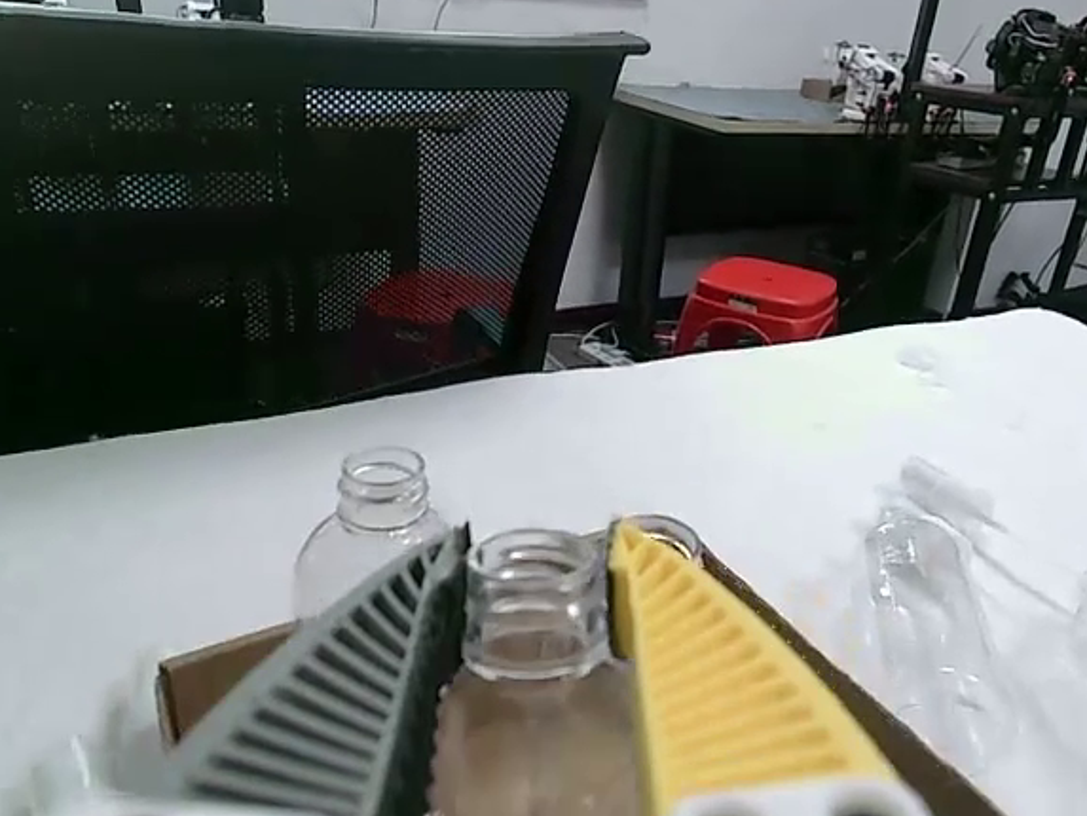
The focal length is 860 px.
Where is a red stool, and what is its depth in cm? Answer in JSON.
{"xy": [776, 302], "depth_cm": 167.7}
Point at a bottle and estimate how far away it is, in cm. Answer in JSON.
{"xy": [384, 517], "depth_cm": 18.8}
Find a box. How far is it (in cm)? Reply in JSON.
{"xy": [194, 678], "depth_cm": 19.0}
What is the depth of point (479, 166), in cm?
50.5
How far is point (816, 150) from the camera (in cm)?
230.9
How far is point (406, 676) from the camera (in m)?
0.095
